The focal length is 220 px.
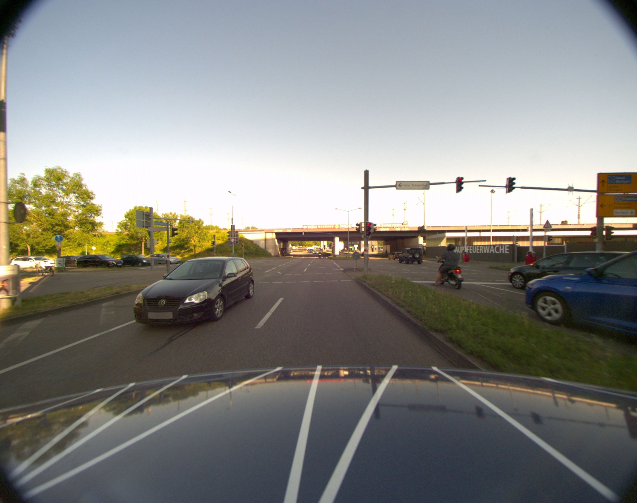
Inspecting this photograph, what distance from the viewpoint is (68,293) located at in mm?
9374

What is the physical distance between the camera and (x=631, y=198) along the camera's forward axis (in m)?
12.9

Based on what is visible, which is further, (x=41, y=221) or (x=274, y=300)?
(x=41, y=221)

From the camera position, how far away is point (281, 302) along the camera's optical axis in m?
7.48

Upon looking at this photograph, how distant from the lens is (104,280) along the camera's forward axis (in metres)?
13.7

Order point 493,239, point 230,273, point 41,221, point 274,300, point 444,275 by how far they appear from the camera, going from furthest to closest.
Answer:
point 493,239, point 41,221, point 444,275, point 274,300, point 230,273

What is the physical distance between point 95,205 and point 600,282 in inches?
1352

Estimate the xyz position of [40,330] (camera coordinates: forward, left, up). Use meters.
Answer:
(5.21, 6.49, -1.78)

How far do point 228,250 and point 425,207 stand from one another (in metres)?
45.2

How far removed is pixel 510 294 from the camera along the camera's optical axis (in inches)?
314

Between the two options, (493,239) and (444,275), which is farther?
(493,239)

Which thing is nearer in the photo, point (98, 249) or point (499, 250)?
point (499, 250)

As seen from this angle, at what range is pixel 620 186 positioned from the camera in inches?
511

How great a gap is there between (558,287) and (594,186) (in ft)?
51.4

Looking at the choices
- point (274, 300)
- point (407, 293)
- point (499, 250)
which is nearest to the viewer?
point (407, 293)

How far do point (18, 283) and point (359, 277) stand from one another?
12.5 meters

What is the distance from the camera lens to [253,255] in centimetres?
4915

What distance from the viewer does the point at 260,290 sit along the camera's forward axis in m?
9.72

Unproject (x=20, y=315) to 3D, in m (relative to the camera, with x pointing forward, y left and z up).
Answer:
(6.01, 8.03, -1.65)

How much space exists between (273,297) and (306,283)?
11.7 feet

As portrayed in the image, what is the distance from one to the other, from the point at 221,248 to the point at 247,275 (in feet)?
153

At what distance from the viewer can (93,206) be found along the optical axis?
2220 cm

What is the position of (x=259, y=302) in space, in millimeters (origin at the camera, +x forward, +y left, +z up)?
(7398, 1998, -1605)
